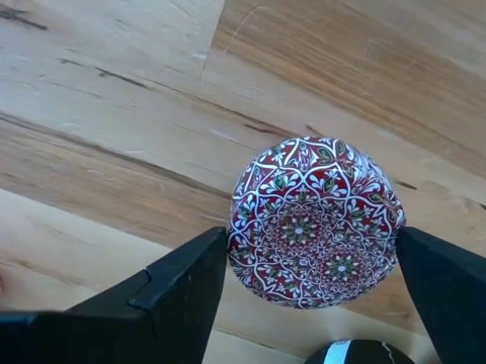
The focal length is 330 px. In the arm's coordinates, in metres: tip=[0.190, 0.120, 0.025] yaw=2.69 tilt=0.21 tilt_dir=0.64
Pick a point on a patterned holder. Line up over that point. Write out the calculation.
Patterned holder: pixel (313, 223)
Going straight down, the gripper lands at: (319, 239)
Offset right in the image ≈ -0.003 m
Offset up in the image ≈ 0.008 m
Image right, in the arm's axes = (cos(yaw), sin(yaw)) = (cos(2.69), sin(2.69)) = (-0.900, 0.436)
Image up, in the arm's axes = (-sin(yaw), cos(yaw)) = (-0.436, -0.900)
Move = offset right · image right + offset up · image up = -0.003 · (-0.900, 0.436) + 0.008 · (-0.436, -0.900) = (-0.001, -0.009) m
Goal = tip + move = (0.190, 0.120) + (-0.001, -0.009) = (0.189, 0.111) m
Length of the move = √((-0.001)² + (-0.009)²) = 0.009 m
Lined up before moving (within 0.02 m)? 0.009 < 0.02, so yes
